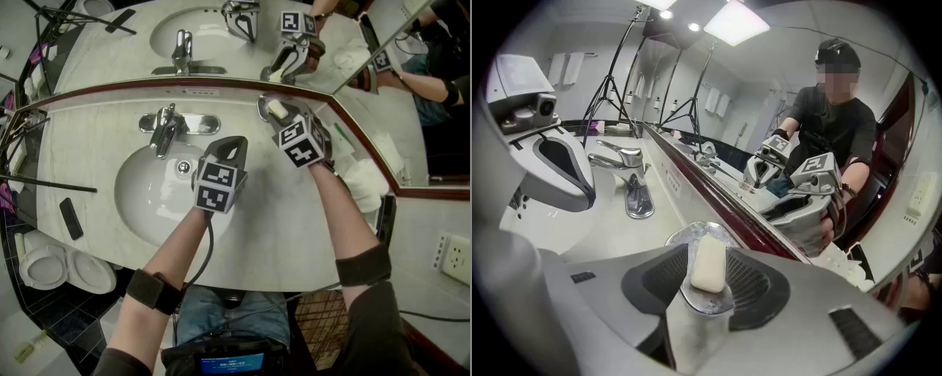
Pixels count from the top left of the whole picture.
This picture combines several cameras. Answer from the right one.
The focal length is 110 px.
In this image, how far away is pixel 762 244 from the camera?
0.11 metres

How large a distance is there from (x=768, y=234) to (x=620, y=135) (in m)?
1.21

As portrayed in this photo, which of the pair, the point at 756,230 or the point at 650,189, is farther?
the point at 650,189

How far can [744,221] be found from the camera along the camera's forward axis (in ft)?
0.41

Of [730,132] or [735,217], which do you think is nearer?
[735,217]

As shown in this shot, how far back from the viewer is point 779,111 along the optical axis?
1541 millimetres

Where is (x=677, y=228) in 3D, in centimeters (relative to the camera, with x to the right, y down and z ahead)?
(-6.8, 8.7, 23.2)

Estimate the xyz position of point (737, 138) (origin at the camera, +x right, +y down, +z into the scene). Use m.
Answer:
(0.492, -0.862, 1.729)

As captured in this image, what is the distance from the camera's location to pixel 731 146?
1848 millimetres

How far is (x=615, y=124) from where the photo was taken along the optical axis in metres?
0.91

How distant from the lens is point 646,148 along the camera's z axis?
61.3 centimetres

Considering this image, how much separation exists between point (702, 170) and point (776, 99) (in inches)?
84.95

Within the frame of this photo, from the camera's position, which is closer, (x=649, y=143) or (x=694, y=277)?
(x=694, y=277)

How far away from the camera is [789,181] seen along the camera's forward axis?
58.8 cm

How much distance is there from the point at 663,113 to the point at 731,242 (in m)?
1.64

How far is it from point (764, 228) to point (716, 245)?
5.8 cm

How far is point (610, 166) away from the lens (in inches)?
9.04

